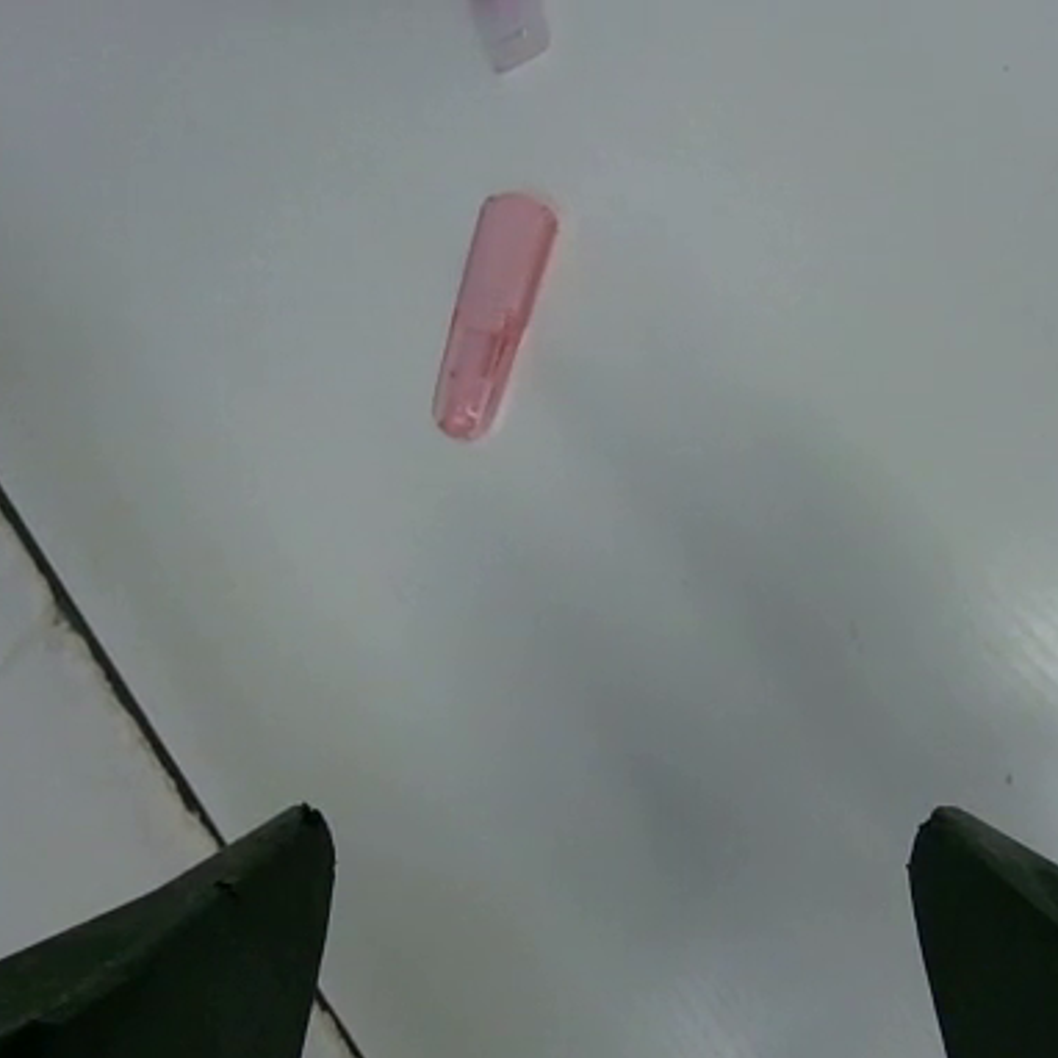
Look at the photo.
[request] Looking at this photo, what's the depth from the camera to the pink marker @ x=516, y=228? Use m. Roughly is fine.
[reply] 0.37 m
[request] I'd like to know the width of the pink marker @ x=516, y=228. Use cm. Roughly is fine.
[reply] 3 cm
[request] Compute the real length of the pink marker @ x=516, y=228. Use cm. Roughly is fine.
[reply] 9 cm
